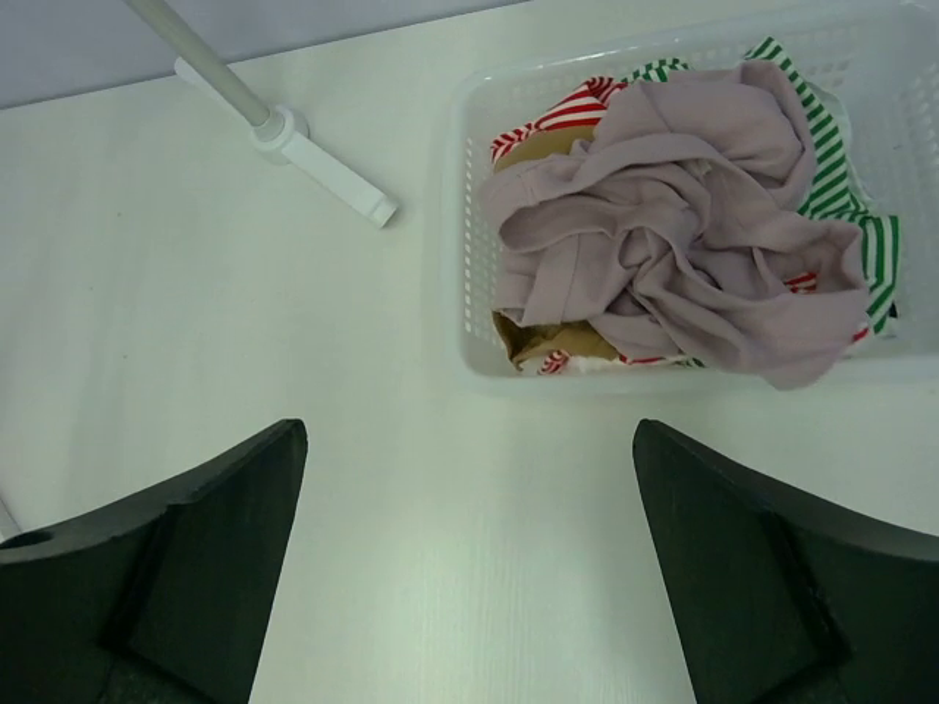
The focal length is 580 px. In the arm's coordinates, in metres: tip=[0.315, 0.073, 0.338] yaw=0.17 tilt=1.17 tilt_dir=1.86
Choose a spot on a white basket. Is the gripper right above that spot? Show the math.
White basket: at (872, 52)
Spot straight below the gripper: (589, 494)
Offset right in the image ≈ 0.226 m
Offset up in the image ≈ 0.297 m
Image right, in the arm's axes = (cos(yaw), sin(yaw)) = (cos(0.17), sin(0.17)) = (0.986, 0.169)
Image up, in the arm's axes = (-sin(yaw), cos(yaw)) = (-0.169, 0.986)
Move = offset right · image right + offset up · image up = 0.226 · (0.986, 0.169) + 0.297 · (-0.169, 0.986) = (0.173, 0.331) m
New position = tip + move = (0.315, 0.073) + (0.173, 0.331) = (0.488, 0.404) m
Distance to move = √(0.173² + 0.331²) = 0.373 m
Lined up (within 0.02 m)? 0.373 ≥ 0.02, so no
